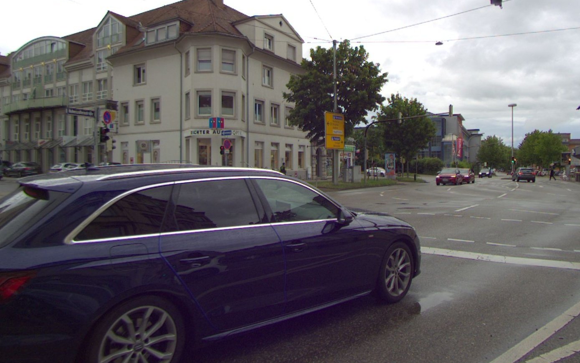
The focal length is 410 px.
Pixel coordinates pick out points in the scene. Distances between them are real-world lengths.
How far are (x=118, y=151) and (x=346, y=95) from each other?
2194 centimetres

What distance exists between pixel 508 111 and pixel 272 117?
125 ft

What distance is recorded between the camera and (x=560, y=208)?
13416mm

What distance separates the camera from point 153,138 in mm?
35657

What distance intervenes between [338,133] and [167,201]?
1095 inches

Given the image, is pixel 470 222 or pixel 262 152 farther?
pixel 262 152

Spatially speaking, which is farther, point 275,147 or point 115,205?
point 275,147

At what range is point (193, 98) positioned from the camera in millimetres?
31730

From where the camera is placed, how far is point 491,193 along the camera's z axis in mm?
19619

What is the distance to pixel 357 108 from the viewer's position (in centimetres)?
3072

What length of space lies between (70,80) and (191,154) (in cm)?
2159

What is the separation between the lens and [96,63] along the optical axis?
139 feet

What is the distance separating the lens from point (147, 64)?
1399 inches

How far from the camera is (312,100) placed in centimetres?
3086

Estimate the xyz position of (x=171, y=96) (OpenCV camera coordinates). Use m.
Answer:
(-9.86, -6.79, 34.03)

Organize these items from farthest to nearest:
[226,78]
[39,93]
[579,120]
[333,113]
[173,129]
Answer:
[579,120], [39,93], [173,129], [226,78], [333,113]

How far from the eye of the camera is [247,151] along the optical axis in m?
35.3

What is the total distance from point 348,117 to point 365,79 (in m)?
3.43

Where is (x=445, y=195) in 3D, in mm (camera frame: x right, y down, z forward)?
(6801, 565, 18004)

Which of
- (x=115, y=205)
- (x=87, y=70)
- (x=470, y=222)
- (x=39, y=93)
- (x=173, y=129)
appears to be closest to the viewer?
(x=115, y=205)

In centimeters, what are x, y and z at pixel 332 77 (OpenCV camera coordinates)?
(307, -730, 2974)

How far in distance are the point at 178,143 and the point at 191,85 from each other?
15.9ft

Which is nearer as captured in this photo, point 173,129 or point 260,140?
point 173,129
